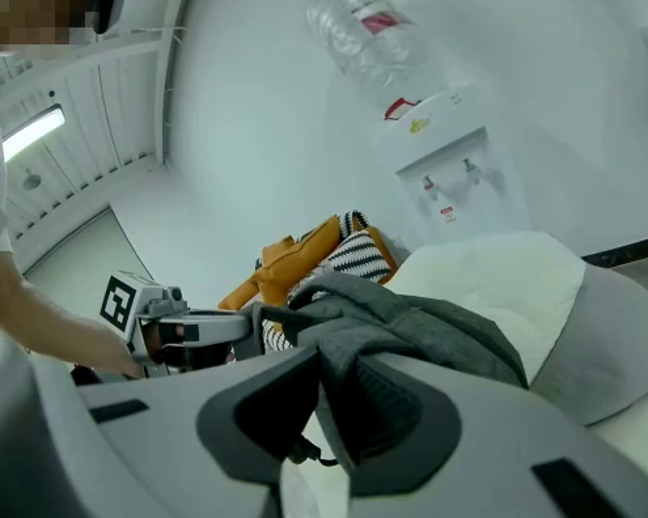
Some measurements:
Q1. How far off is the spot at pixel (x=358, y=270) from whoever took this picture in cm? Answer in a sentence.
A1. It's roughly 82.1 centimeters from the lens.

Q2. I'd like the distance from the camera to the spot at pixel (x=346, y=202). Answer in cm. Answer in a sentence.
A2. The depth is 105.5 centimeters.

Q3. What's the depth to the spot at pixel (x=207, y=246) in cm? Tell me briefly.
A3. Roughly 273.7 centimeters from the viewpoint.

